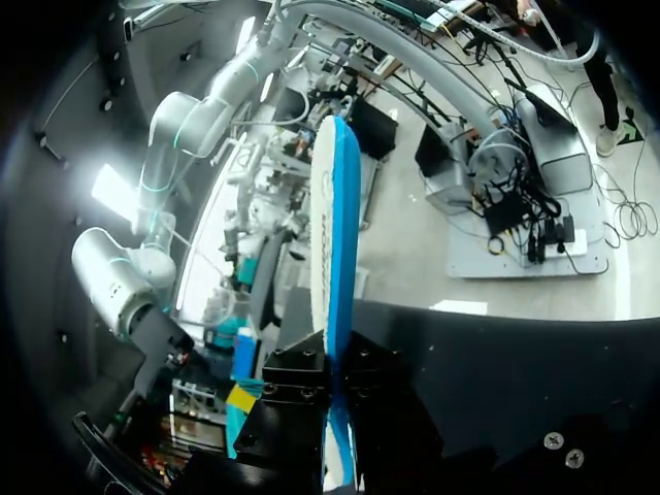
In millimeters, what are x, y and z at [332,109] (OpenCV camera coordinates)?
(-46, -1527, 1949)

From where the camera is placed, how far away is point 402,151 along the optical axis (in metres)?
1.810

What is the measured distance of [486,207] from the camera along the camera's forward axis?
0.790m

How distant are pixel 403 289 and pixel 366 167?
51.49 inches

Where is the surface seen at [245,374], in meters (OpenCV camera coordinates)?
(-0.679, 0.903, 1.349)

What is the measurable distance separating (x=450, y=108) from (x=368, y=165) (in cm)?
100.2

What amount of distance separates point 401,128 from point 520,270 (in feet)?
6.242

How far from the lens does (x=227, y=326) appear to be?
5.852ft

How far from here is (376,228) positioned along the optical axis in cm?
182.7

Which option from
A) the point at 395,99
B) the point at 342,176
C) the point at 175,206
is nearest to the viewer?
the point at 342,176

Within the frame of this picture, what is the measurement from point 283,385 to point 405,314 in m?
0.240

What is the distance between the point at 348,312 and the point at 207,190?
18.199 feet

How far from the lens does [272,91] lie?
4685 millimetres

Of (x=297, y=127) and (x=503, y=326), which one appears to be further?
(x=297, y=127)

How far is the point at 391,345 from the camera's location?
0.920 ft

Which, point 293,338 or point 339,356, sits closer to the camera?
point 339,356

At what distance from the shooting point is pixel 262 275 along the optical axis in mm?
1844

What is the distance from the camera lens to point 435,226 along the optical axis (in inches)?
48.11

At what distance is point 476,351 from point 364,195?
1965 millimetres

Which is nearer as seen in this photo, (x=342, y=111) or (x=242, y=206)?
(x=242, y=206)

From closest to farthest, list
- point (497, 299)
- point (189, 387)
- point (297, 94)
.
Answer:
point (497, 299)
point (297, 94)
point (189, 387)

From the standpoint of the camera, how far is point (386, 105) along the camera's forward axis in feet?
8.022

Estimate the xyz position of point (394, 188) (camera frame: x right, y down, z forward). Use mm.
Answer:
(492, -562, 1763)
